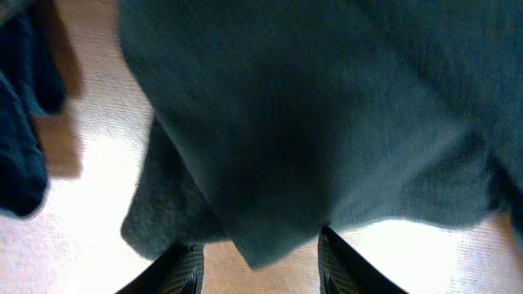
gripper-frame offset to the dark blue garment at (31, 86)? Measure in centimeters. left by 8.7 cm; up by 4.9 cm; forward by 2.9 cm
